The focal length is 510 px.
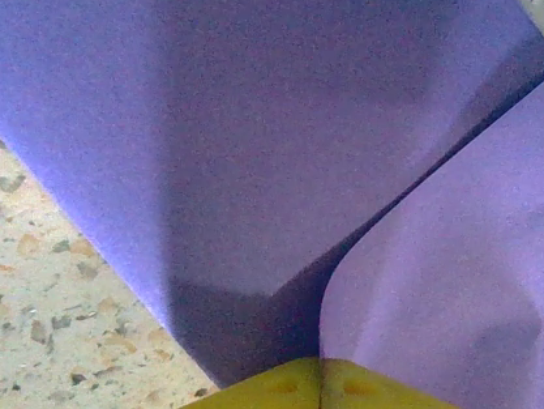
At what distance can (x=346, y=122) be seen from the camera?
0.311 ft

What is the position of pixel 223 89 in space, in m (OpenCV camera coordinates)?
(-0.008, -0.020, 0.090)

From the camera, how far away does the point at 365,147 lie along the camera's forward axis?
96 mm

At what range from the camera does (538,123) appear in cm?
10.0

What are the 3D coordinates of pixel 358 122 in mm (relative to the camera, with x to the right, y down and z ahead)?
(16, -16, 95)

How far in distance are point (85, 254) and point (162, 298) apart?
0.01 m

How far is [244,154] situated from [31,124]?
0.113 feet

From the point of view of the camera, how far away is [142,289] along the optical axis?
0.09m

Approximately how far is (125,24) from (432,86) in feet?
0.19

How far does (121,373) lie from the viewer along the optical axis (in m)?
0.09

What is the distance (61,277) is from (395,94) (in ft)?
0.22

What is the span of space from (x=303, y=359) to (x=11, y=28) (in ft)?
0.24

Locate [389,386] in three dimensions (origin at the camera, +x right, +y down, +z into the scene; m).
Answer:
(0.018, 0.028, 0.077)

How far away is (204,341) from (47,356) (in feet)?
0.08

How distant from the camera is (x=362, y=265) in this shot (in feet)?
0.31

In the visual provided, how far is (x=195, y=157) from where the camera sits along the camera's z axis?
0.293 feet

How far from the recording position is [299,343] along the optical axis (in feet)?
0.31

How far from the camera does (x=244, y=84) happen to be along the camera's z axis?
3.58 inches
